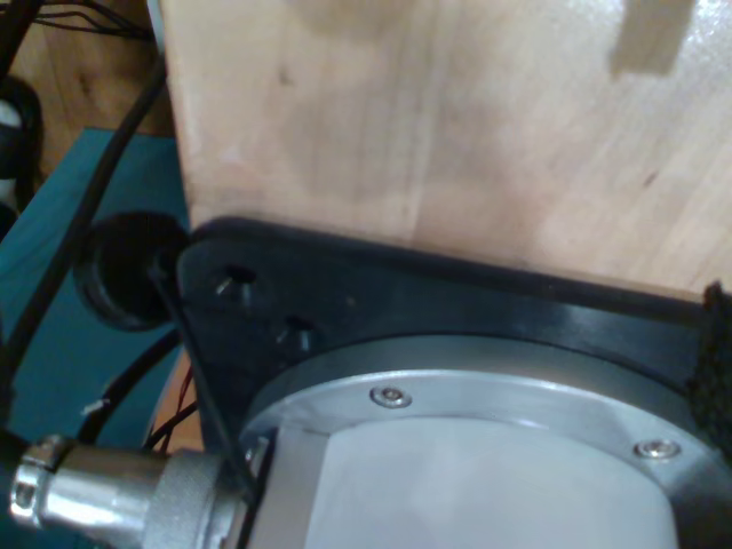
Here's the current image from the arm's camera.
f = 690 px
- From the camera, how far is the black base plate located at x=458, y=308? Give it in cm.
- That's 12.4 cm.
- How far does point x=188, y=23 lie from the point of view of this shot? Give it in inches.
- That's 3.8 in.
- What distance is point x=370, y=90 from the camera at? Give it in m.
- Point x=370, y=90 sits about 0.098 m away.
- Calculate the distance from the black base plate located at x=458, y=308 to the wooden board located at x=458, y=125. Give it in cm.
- It comes to 3.6 cm.
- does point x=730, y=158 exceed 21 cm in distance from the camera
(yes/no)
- No.
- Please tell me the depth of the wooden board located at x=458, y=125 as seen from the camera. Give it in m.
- 0.100 m from the camera.
